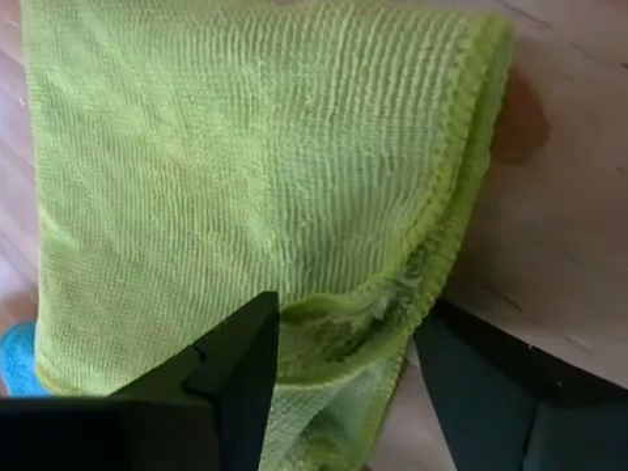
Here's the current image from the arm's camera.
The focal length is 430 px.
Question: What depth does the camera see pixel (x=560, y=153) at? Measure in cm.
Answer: about 7.4 cm

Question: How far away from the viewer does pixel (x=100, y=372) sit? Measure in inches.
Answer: about 6.1 in

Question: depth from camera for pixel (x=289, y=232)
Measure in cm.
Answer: about 10.0 cm

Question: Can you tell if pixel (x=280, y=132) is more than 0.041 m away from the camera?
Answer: yes

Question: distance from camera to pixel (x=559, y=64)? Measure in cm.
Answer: about 7.0 cm

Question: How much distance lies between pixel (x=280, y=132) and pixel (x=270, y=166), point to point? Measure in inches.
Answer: about 0.3 in

